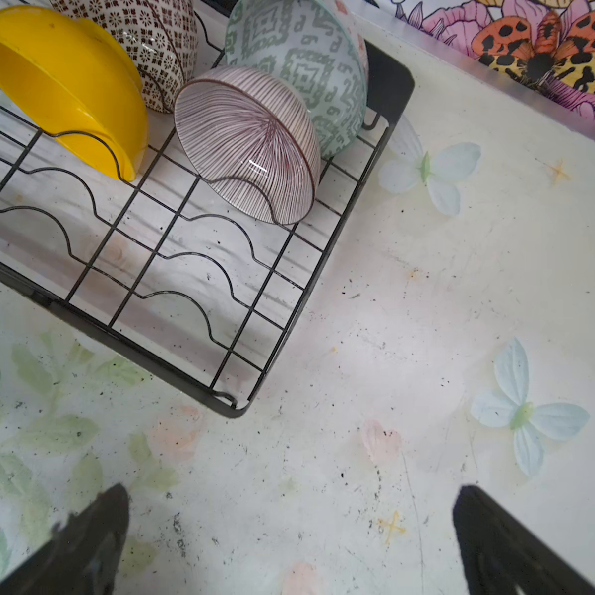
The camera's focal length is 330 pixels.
From the camera's point of view, does the dish rack seen at (181, 281) need to move closer or farther to get to the yellow bowl seen at (59, 65)?
Answer:
closer
Quick one: in the image, is the dish rack seen at (181, 281) down or up from the yellow bowl seen at (59, 65)?
Answer:
down
Would you say the pink-lined bowl seen at (244, 125) is to the left of my fingertips? Answer yes or no.
Answer:
yes
Would translating the yellow bowl seen at (59, 65) in the image's +x direction increase its horizontal distance from the gripper? Answer yes or no.
Answer:
no
If the robot picked up the yellow bowl seen at (59, 65), which horizontal direction would it need to carry it to reach the dish rack seen at (181, 281)?
Answer:
right
What vertical direction in the picture is the pink-lined bowl seen at (244, 125) from the dish rack seen at (181, 281), up or down?
Answer:
up
